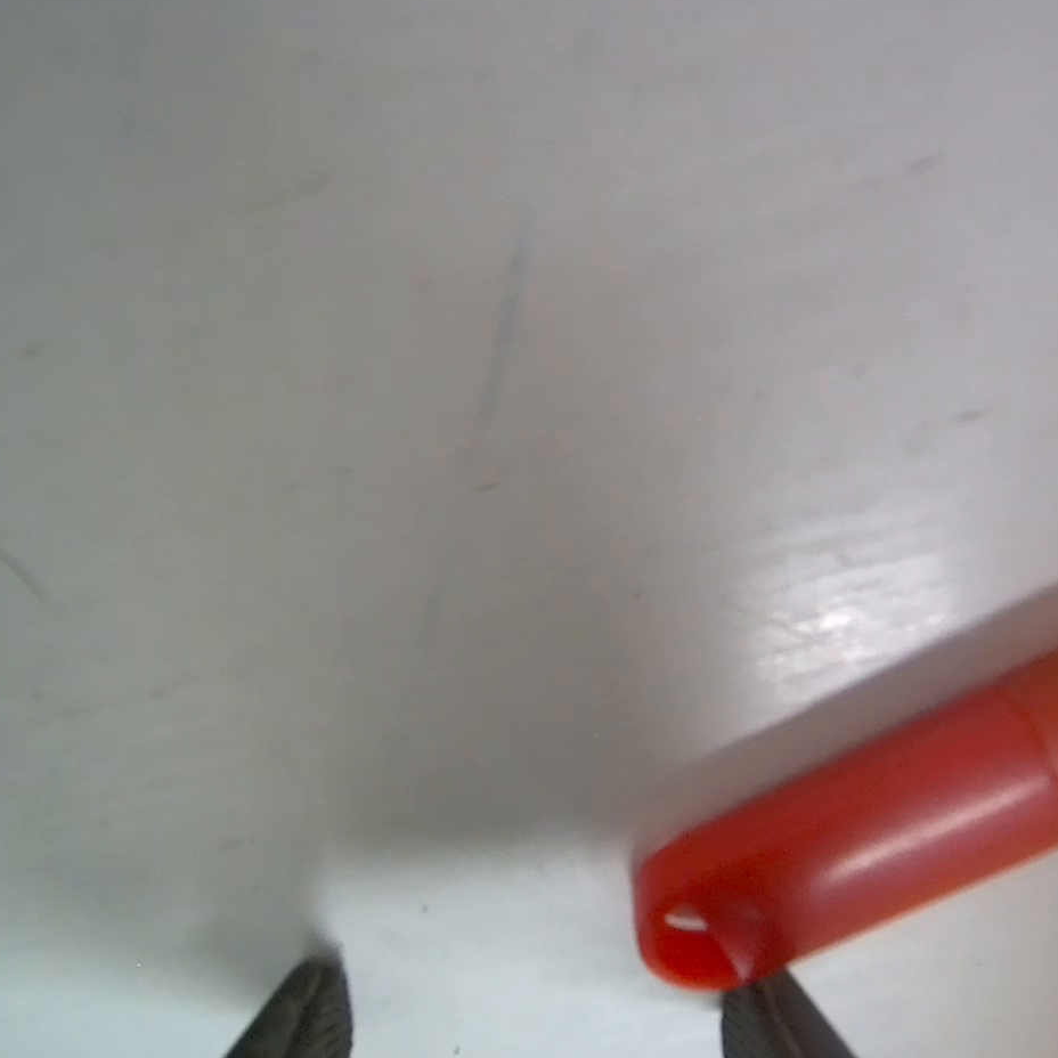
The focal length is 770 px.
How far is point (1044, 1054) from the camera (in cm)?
10.0
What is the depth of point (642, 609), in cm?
7.0
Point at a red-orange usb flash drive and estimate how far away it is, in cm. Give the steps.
Position in the image: (967, 802)
Edges: (915, 717), (988, 879)
Apparent size = √((988 − 915)² + (879 − 717)²) = 178 px
Physical size ≈ 1.7 cm
Distance = focal length × physical size / apparent size = 770 × 1.7 / 178 = 7.4 cm
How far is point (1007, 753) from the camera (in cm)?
7.1
